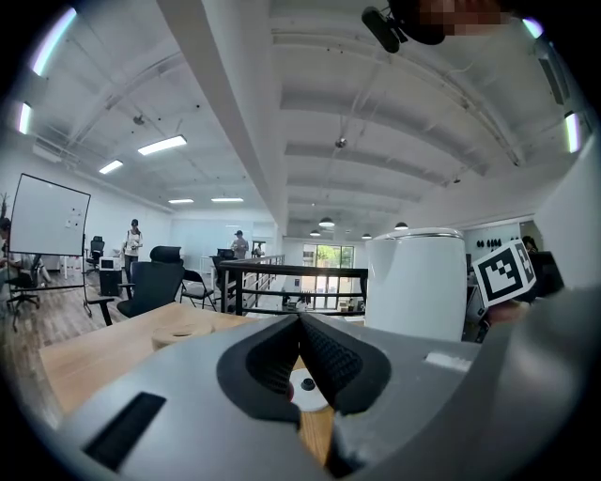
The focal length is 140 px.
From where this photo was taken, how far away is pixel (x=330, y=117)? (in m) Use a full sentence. By my estimate, pixel (x=330, y=117) is 2.28m from the camera.
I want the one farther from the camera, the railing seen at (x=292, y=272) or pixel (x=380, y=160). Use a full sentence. Of the railing seen at (x=292, y=272) and pixel (x=380, y=160), the one sitting further away is pixel (x=380, y=160).
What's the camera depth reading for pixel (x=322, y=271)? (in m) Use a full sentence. The depth at pixel (x=322, y=271) is 1.20m.
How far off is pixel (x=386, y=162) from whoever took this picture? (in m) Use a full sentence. The camera sees pixel (x=386, y=162) at a depth of 3.40m.
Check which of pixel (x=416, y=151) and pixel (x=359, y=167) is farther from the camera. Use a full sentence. Between pixel (x=416, y=151) and pixel (x=359, y=167), the object deeper in the scene is pixel (x=359, y=167).
